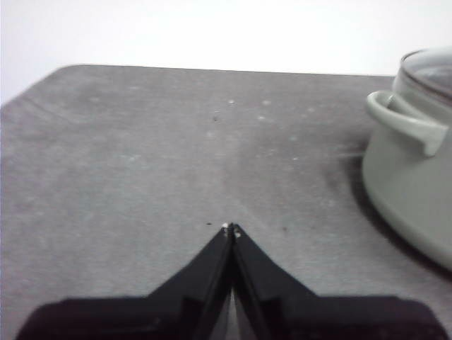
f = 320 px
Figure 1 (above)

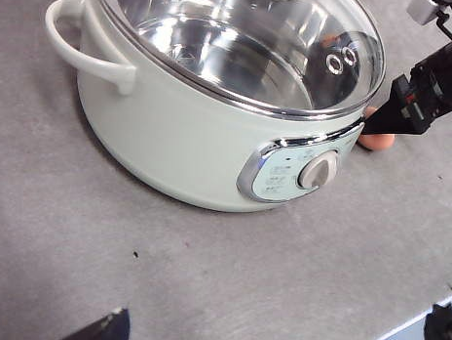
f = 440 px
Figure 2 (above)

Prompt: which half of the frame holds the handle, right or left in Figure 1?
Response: Right.

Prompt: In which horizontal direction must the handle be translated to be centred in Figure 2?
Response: Right.

